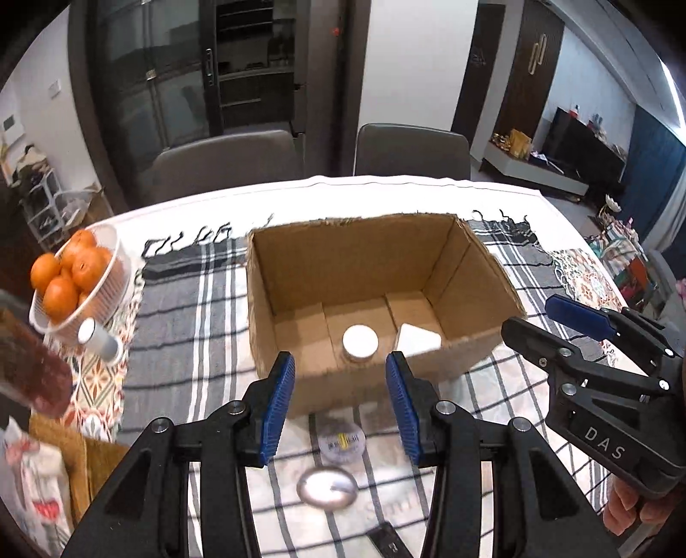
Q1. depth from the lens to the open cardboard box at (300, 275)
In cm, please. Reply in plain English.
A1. From the viewpoint of this photo, the open cardboard box at (300, 275) is 29.6 cm away.

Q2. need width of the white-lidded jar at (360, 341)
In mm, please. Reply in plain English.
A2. The estimated width of the white-lidded jar at (360, 341) is 41 mm.

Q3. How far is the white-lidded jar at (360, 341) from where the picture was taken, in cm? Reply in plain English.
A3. The white-lidded jar at (360, 341) sits 29.1 cm from the camera.

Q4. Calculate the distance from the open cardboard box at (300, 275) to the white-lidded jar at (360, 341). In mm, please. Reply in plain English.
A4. The direct distance between the open cardboard box at (300, 275) and the white-lidded jar at (360, 341) works out to 101 mm.

